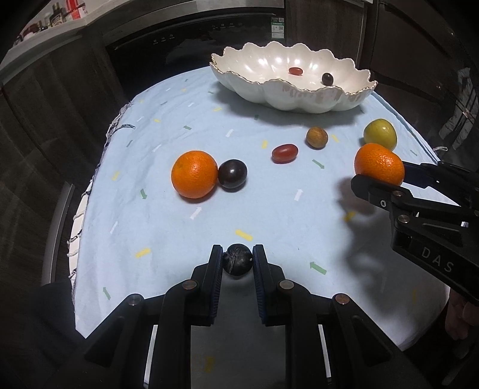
<question>pos of the small dark round grape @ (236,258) relative to cam, x right, y down, z forward, in cm</question>
<answer>[0.0, 3.5, 11.2]</answer>
